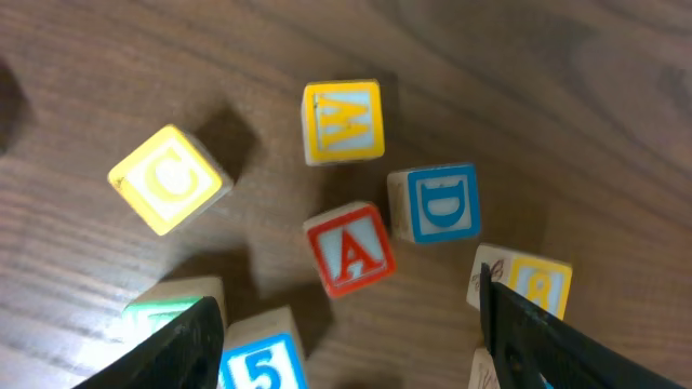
Operator: If a zoomed-in crop is centered on the yellow cube at column 342, row 106 and I want it on the block at column 169, row 179 instead, which way do I slide the crop, right or left?
[a] right [b] left
Robot: b
Operator: If the yellow cube at column 342, row 106 should be pushed toward the block at column 169, row 179, do the fingers go on its right or left side in the camera image?
[a] right [b] left
Robot: a
